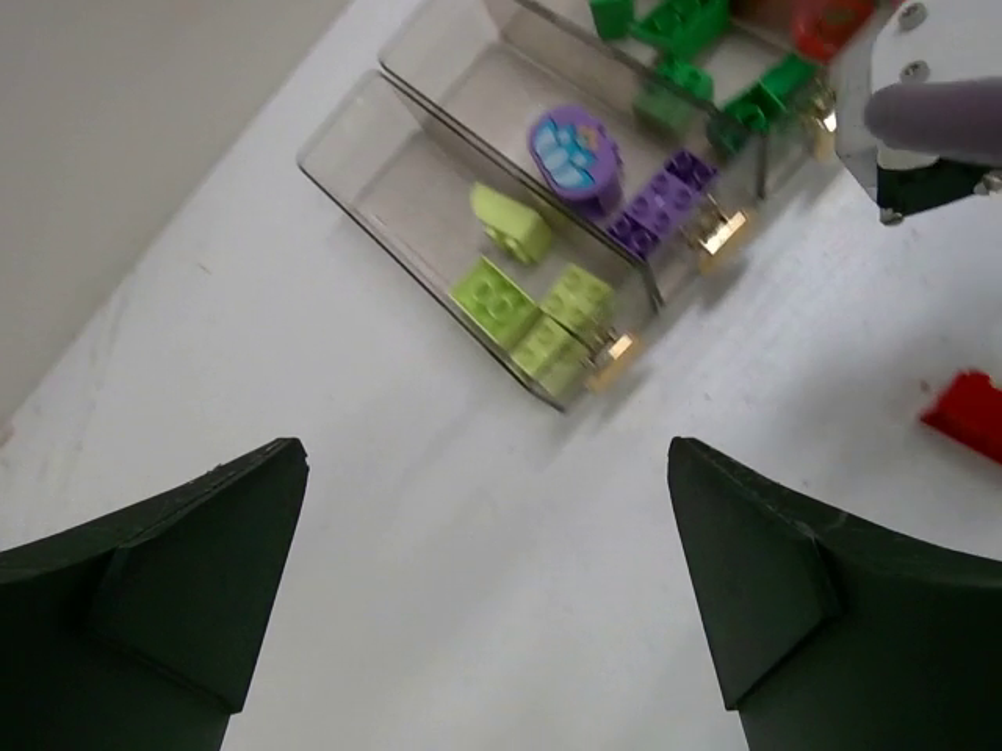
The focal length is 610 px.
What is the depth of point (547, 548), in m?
0.334
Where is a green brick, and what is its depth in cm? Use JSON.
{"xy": [489, 296], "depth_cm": 35.4}
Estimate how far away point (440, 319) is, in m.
0.391
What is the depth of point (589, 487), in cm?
33.3
